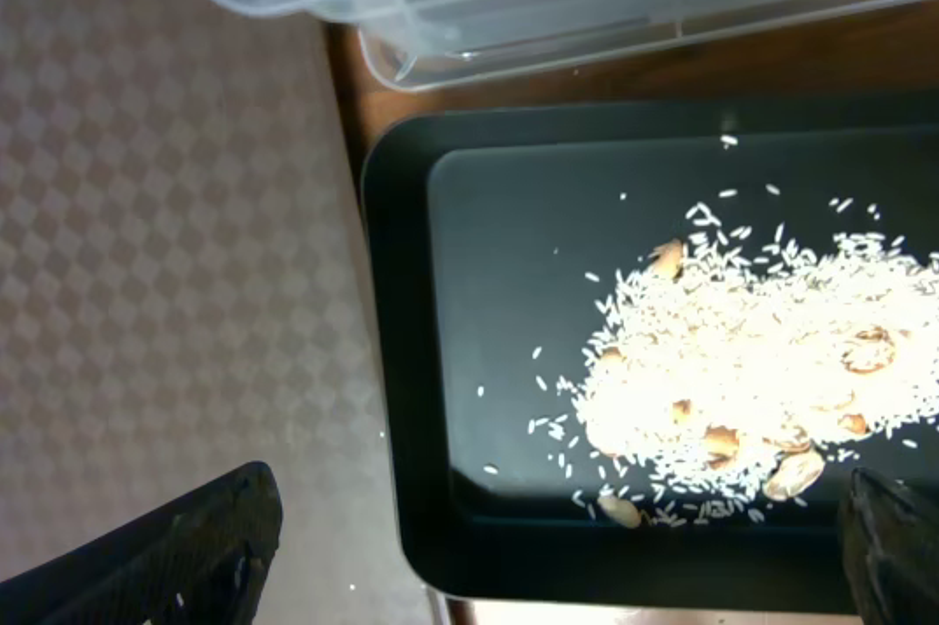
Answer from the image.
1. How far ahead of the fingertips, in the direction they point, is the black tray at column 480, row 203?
Along the gripper's pointing direction, the black tray at column 480, row 203 lies ahead of the fingertips by 0.158 metres.
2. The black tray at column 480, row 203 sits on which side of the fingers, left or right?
Relative to the gripper, the black tray at column 480, row 203 is on the left.
